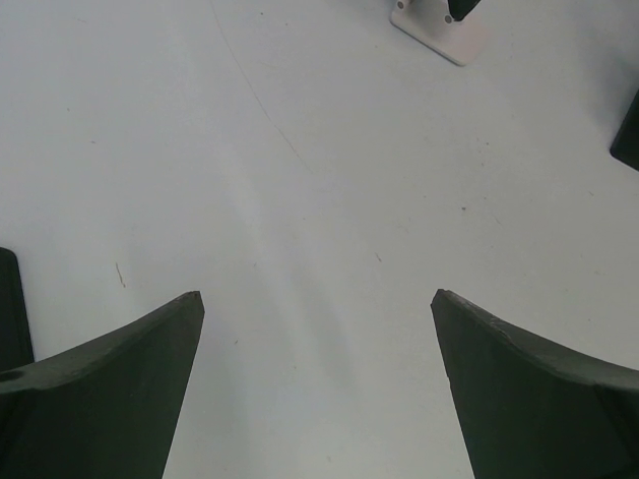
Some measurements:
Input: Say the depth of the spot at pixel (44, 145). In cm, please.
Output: It's roughly 40.3 centimeters from the lens.
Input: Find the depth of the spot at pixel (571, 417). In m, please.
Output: It's about 0.065 meters away.
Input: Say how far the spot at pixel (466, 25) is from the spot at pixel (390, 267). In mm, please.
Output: Roughly 316 millimeters.
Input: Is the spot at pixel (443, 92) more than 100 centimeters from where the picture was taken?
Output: No
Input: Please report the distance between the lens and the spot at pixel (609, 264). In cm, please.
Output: I'd say 39.3 centimeters.
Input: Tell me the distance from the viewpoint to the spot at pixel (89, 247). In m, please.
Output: 0.372 meters from the camera.
